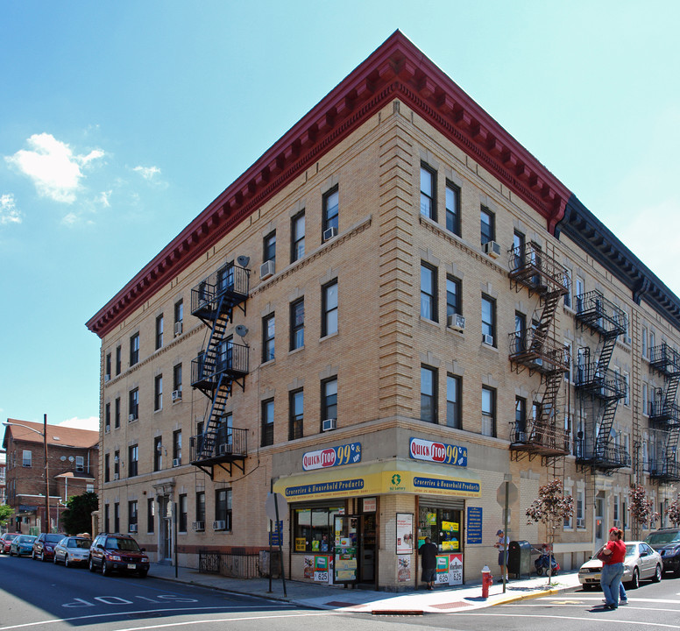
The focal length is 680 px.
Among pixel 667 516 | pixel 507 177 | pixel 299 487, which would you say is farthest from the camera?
pixel 667 516

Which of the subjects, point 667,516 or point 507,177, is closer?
point 507,177

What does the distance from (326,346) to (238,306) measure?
7.05 m

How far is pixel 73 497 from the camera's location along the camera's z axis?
51281 millimetres

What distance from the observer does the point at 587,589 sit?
20.5 m

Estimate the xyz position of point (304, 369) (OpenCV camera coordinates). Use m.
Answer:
(-1.24, 1.89, 23.72)

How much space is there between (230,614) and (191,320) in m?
19.4

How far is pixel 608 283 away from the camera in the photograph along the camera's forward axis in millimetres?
34375

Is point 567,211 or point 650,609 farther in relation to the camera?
point 567,211

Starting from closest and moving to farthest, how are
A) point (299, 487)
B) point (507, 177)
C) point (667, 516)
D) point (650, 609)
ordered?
1. point (650, 609)
2. point (299, 487)
3. point (507, 177)
4. point (667, 516)

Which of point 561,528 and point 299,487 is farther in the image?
point 561,528

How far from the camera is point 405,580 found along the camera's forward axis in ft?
62.6

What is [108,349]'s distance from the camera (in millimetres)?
44656

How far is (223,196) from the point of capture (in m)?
29.9

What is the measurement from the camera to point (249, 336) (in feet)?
90.8

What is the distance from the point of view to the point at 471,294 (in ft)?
77.5

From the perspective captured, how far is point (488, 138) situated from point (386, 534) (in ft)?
47.9

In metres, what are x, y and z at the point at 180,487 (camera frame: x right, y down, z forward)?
(-7.52, 8.14, 31.97)

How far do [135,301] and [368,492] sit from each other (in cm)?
2518

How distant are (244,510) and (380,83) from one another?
16.6 m

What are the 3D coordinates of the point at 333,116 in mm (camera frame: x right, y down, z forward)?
(-229, -6920, 23578)

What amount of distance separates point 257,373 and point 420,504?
9.30 metres

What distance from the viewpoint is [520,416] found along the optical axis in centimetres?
2559
